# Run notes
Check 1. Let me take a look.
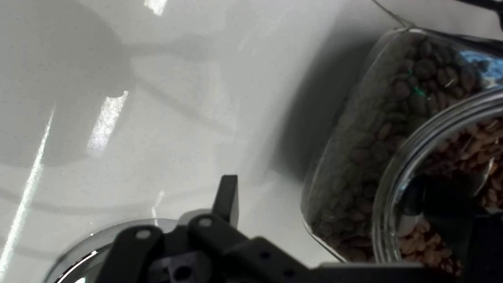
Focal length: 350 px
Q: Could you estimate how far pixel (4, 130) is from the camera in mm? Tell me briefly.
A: Approximately 187 millimeters.
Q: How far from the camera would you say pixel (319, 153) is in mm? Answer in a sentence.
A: I'd estimate 225 millimeters.
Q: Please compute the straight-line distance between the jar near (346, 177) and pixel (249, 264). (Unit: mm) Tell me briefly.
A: Approximately 108 millimeters.
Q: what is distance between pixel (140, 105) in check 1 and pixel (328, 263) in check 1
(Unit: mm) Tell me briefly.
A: Just about 150 millimeters.
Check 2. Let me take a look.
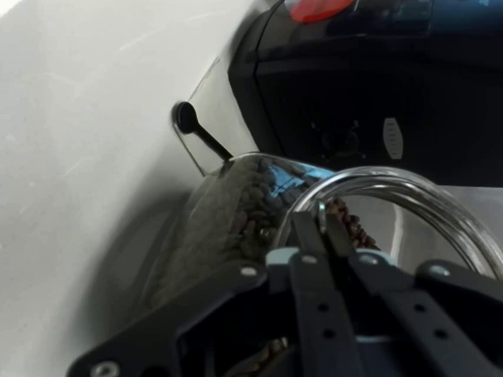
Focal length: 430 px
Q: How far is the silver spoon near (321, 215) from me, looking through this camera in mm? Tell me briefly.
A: Looks like 165 millimeters.
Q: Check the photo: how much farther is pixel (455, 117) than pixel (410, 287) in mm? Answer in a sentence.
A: It's 181 millimeters farther away.
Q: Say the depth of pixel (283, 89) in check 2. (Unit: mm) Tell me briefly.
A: Roughly 327 millimeters.
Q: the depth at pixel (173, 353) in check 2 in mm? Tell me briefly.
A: 90 millimeters from the camera.
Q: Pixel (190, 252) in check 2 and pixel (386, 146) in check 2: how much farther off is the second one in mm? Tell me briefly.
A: Around 118 millimeters deeper.
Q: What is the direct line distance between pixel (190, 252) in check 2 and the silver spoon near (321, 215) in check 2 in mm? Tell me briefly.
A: Approximately 80 millimeters.
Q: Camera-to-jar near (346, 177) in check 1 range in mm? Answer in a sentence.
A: It's 182 millimeters away.
